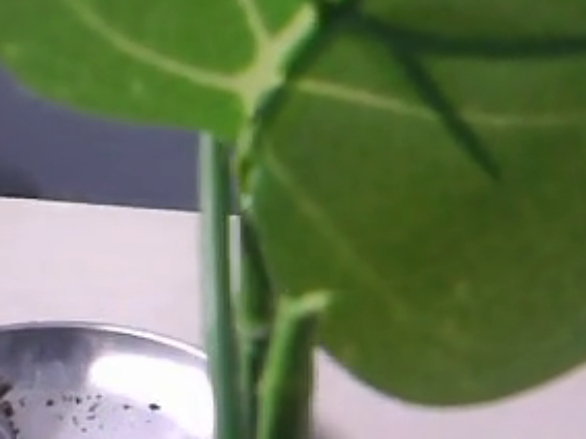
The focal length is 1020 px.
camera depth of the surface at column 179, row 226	43.4 cm
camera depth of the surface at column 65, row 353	35.0 cm
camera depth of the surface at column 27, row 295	40.6 cm
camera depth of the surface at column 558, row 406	33.2 cm
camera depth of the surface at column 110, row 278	40.8 cm
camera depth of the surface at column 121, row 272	41.0 cm
